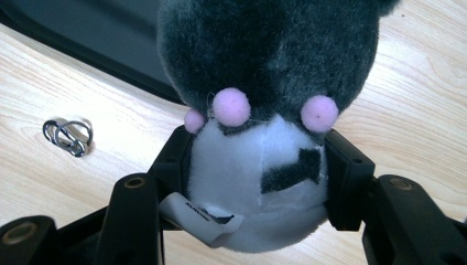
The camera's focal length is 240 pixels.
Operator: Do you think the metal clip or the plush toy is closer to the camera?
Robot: The plush toy
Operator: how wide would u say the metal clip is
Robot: 3 cm
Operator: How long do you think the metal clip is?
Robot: 4 cm
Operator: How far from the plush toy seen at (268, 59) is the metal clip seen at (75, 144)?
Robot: 24 cm
